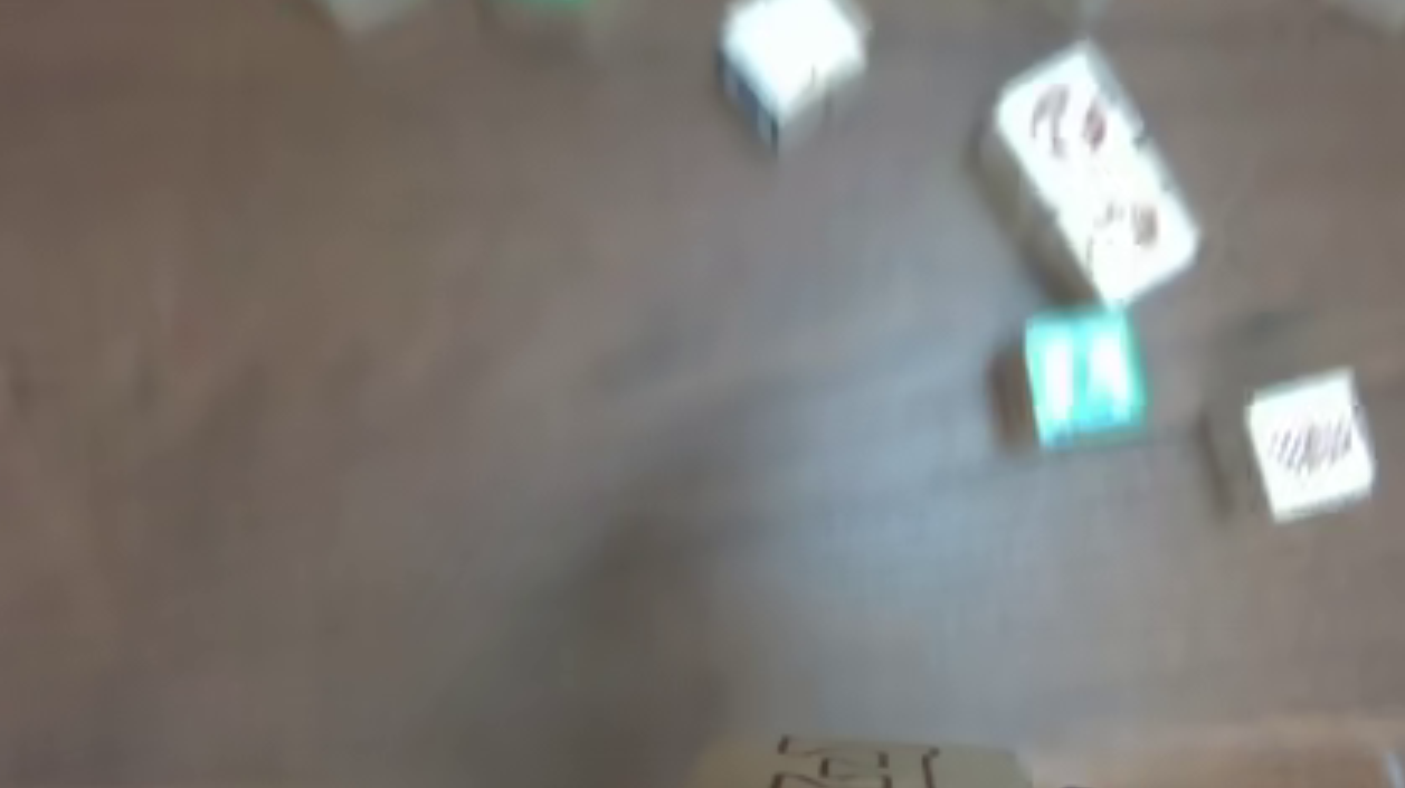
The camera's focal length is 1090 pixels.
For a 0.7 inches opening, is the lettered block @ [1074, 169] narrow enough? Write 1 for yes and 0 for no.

0

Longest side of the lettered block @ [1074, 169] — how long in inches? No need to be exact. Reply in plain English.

The object referred to as the lettered block @ [1074, 169] is roughly 3 inches long.

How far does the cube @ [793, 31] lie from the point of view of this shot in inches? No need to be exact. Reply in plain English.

The camera sees the cube @ [793, 31] at a depth of 11 inches.

